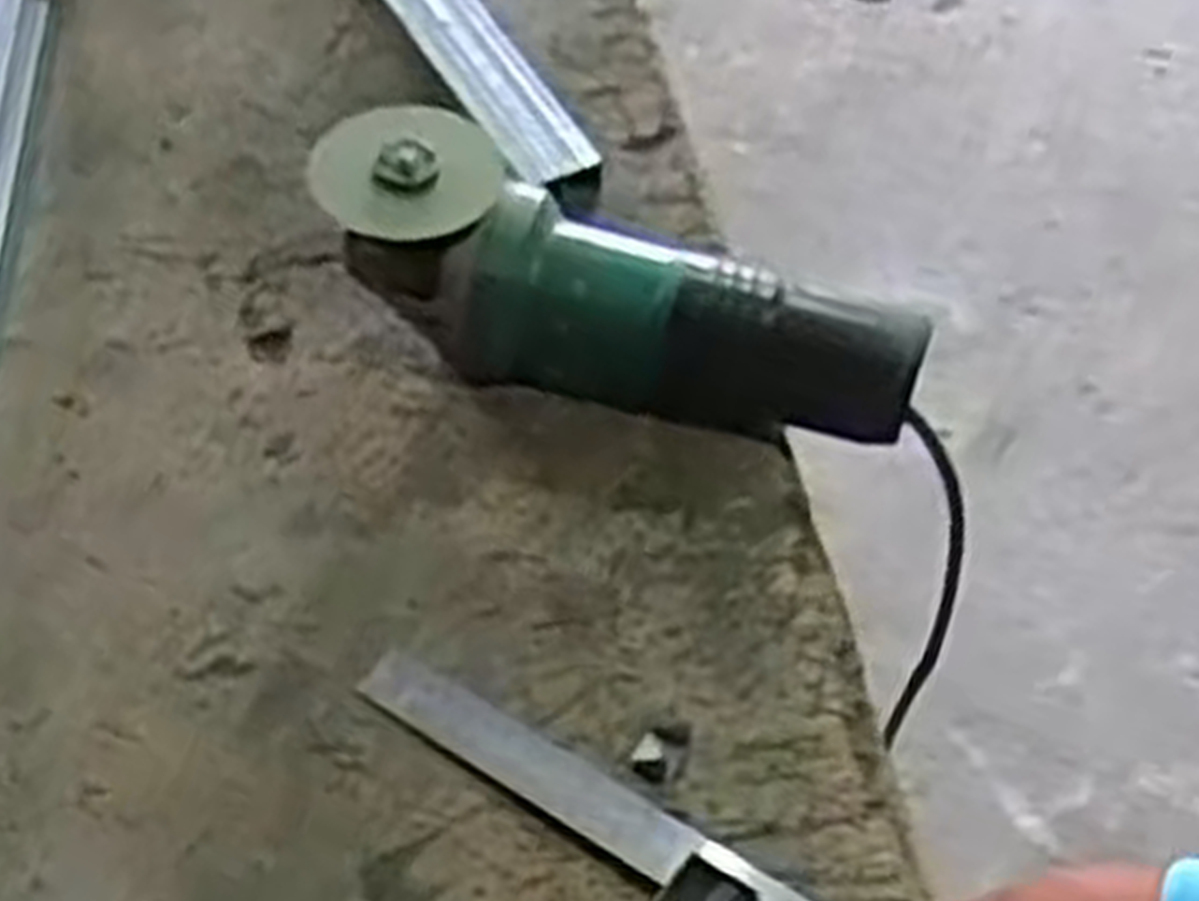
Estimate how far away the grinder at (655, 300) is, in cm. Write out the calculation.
Endpoints: (306, 174), (899, 438)
Physical size ~ 28.8 cm
Apparent size = sqrt((899 - 306)**2 + (438 - 174)**2) = 649 px
Focal length ~ 1670 px
Distance = focal length * physical size / apparent size = 1670 * 28.8 / 649 = 74.1 cm
